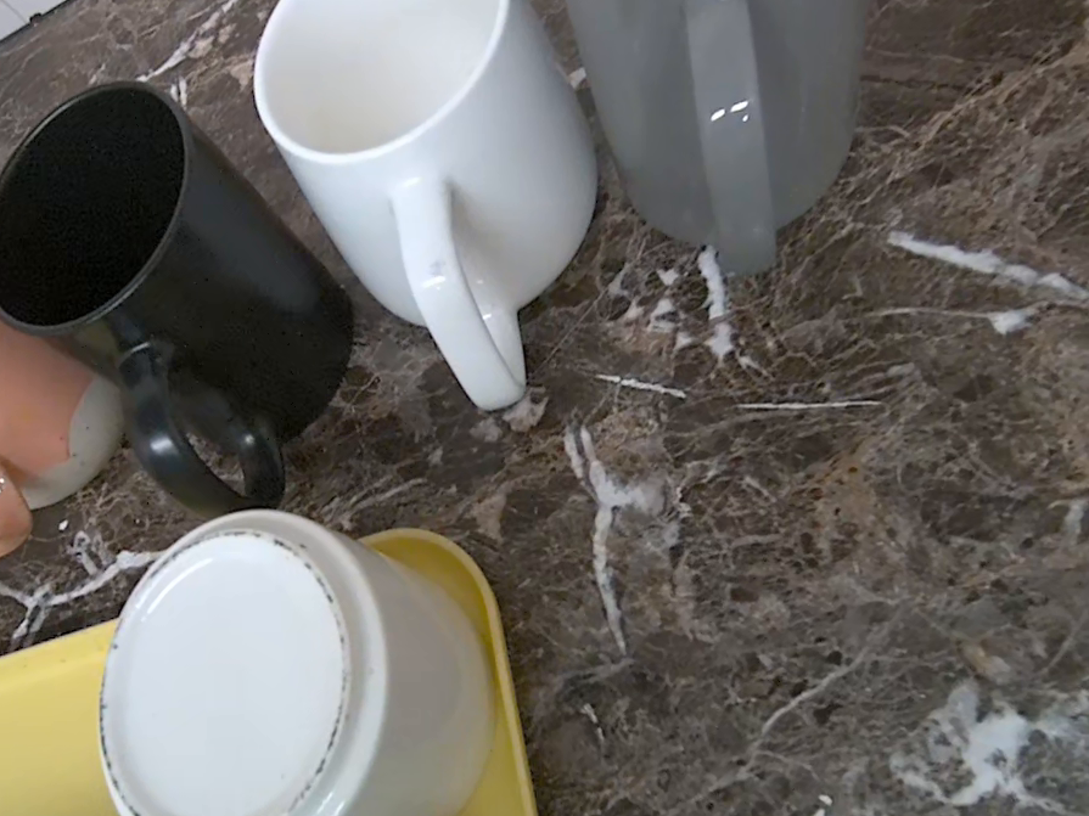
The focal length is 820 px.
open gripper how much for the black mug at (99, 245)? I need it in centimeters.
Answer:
7.1 centimeters.
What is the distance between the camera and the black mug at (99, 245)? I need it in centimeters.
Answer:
28.6 centimeters.
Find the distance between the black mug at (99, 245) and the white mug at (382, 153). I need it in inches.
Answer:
5.0 inches.
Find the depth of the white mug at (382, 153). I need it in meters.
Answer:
0.218 meters.
